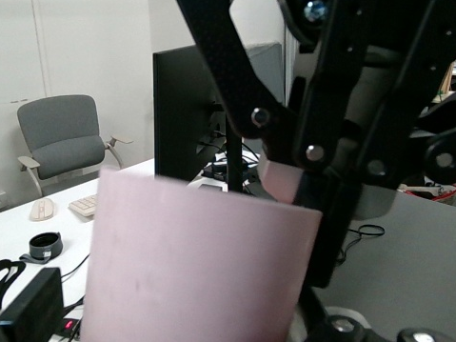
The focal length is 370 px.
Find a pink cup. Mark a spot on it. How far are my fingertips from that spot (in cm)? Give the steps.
Where the fingertips would meet: pixel (172, 289), depth ≈ 16.4 cm
Pink cup: pixel (197, 270), depth ≈ 9.5 cm
Forward = object depth - fingertip depth = 9.5 - 16.4 = -6.9 cm
Right of the fingertips ≈ 1.1 cm
Down from the fingertips ≈ -3.1 cm
Total distance = sqrt(forward^2 + right^2 + down^2) = sqrt((-6.9)^2 + 1.1^2 + (-3.1)^2) = 7.6 cm
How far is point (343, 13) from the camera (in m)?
0.101
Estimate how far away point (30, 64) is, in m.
2.090
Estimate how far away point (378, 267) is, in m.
0.790
